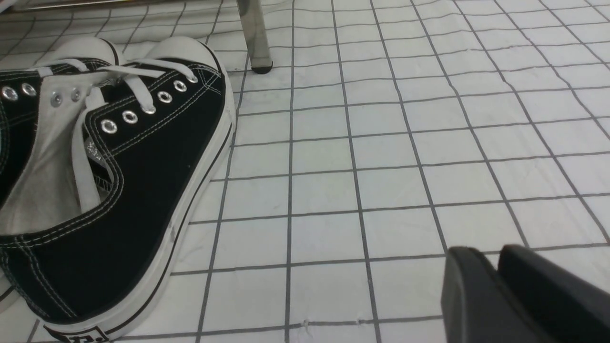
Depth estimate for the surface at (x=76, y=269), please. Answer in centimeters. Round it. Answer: Roughly 20 cm
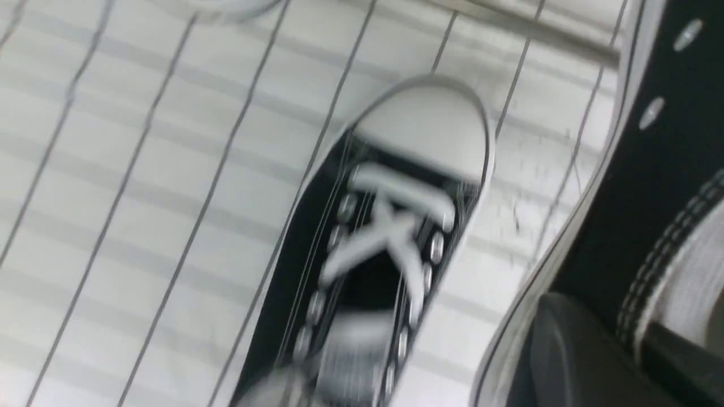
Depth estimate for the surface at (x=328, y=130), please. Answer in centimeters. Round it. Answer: Roughly 31 cm
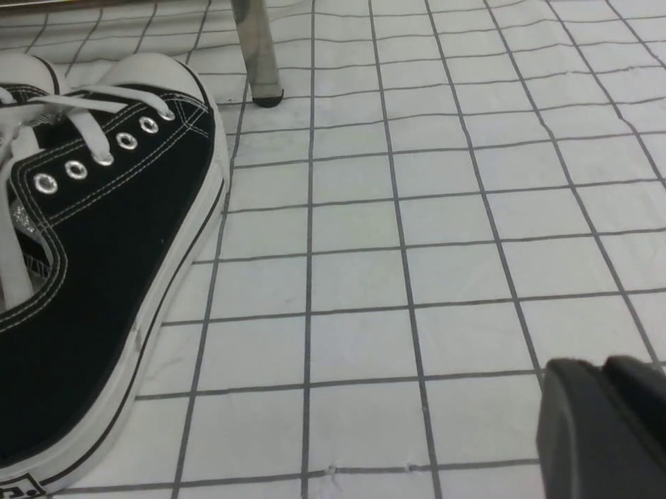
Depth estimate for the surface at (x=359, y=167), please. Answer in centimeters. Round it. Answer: Roughly 36 cm
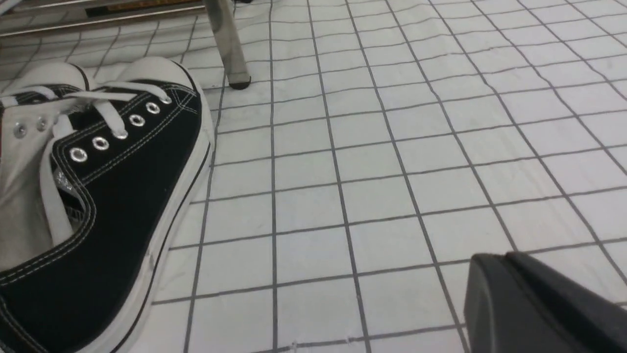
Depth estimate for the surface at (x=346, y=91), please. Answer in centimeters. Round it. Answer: Roughly 40 cm
